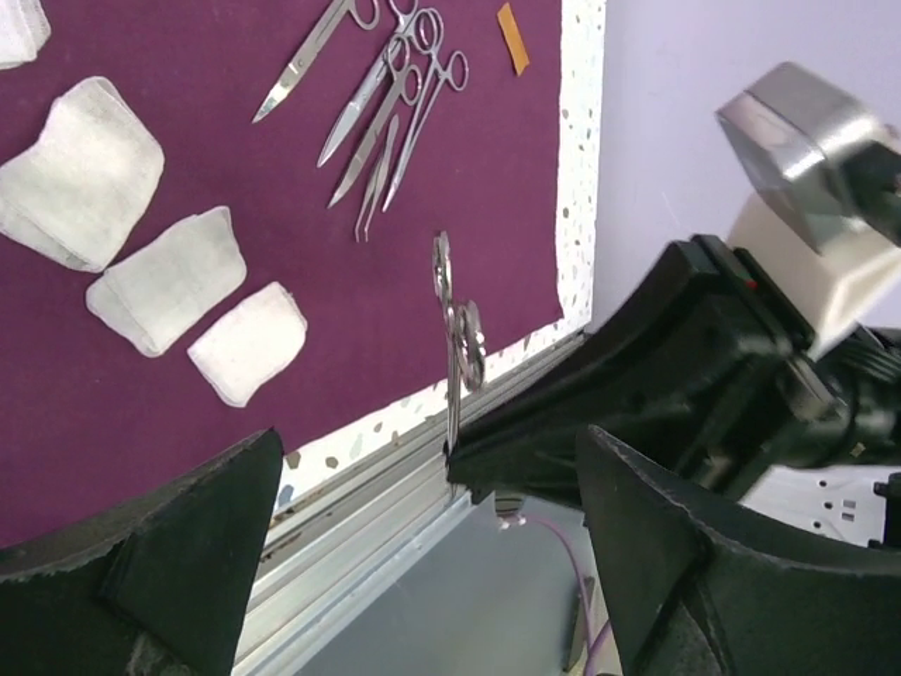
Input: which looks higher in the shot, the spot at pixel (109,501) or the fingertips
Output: The fingertips.
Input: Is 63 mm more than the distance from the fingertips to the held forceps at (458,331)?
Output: Yes.
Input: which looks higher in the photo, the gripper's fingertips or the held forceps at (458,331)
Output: The held forceps at (458,331).
